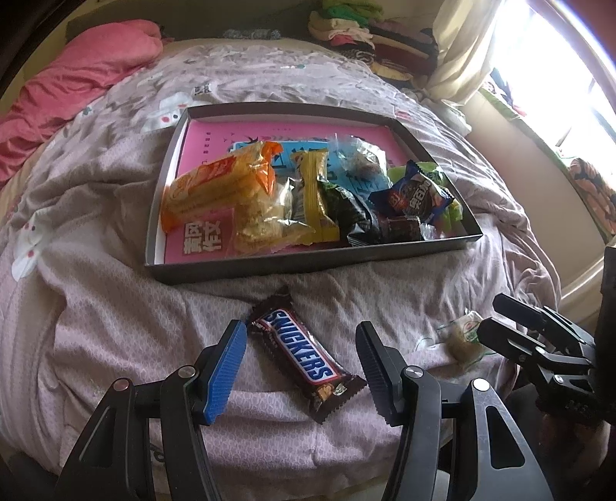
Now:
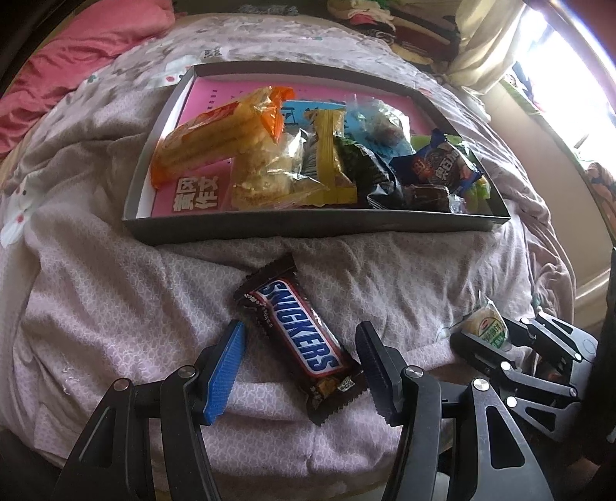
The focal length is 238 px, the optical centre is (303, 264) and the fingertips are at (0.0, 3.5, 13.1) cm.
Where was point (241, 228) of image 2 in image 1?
[245, 269]
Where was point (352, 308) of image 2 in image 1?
[339, 328]
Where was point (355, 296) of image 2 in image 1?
[341, 318]
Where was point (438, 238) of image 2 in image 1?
[414, 262]
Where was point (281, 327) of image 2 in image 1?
[284, 347]
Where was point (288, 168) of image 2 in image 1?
[281, 216]
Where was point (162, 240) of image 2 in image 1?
[179, 280]
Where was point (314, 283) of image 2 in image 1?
[307, 310]
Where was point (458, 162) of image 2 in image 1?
[430, 191]
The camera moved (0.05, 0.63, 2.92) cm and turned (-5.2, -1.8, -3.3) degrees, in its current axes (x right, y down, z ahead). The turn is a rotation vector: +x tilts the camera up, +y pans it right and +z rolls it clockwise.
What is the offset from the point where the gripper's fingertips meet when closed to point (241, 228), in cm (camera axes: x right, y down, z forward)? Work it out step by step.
Match in image 1: (245, 269)
Lens distortion: too large to triangulate
Depth by eye ≈ 11.9 cm
Right of the camera = (x - centre x) * depth / focal length = (241 - 303) * 11.9 / 238 = -3.1 cm
Down from the camera = (y - centre y) * depth / focal length = (228 - 264) * 11.9 / 238 = -1.8 cm
Offset = (right, down, depth) - fingertips = (-3.1, -1.8, 11.9) - (0.0, 3.5, 13.1) = (-3.1, -5.3, -1.2) cm
Between the fingers? no
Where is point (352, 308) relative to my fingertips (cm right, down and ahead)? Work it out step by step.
Match in image 1: (339, 328)
Lens distortion: small
Without the rotation = (339, 328) rotated by (5.2, 1.8, 3.3) degrees = (343, 308)
Parallax in x = 343 - 352 = -9 px, too small to triangulate
Depth by eye ≈ 13.1 cm
Right of the camera = (x - centre x) * depth / focal length = (352 - 303) * 13.1 / 238 = 2.7 cm
Down from the camera = (y - centre y) * depth / focal length = (308 - 264) * 13.1 / 238 = 2.4 cm
Offset = (right, down, depth) - fingertips = (2.7, 2.4, 13.1) - (0.0, 3.5, 13.1) = (2.7, -1.1, 0.0) cm
Between the fingers? maybe
